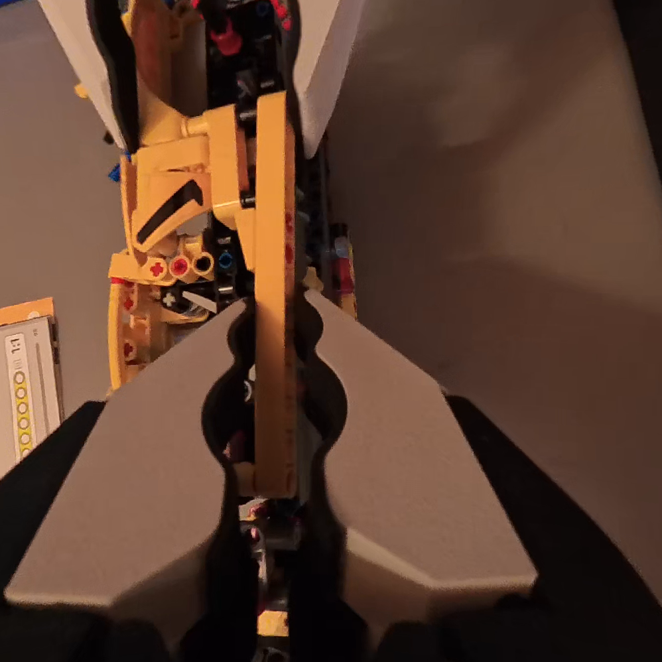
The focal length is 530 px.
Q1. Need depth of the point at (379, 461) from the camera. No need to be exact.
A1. ~0.08 m

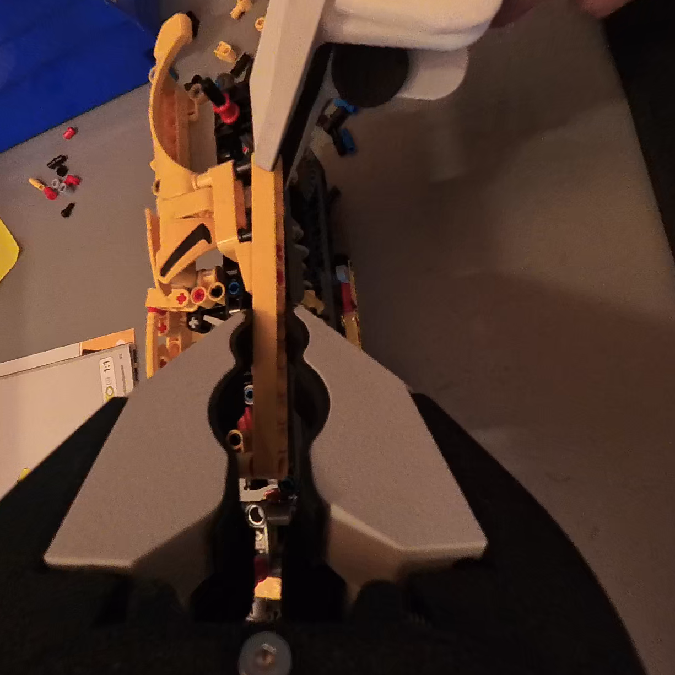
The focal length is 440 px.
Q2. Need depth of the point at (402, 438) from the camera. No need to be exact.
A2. ~0.09 m

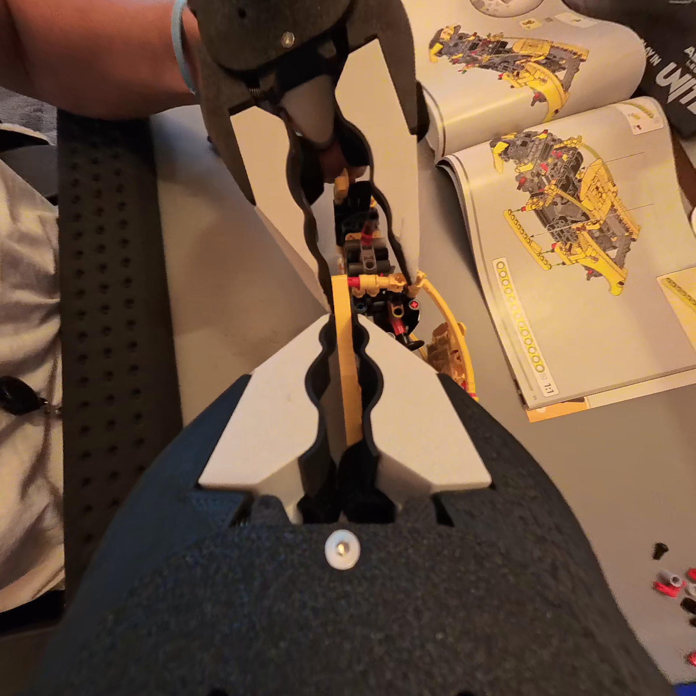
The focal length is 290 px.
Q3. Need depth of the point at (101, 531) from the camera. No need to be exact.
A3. ~0.23 m

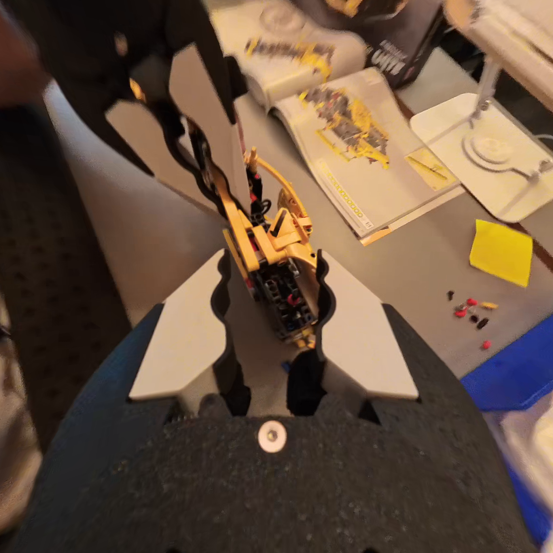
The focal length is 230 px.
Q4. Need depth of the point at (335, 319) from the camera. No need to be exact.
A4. ~0.08 m

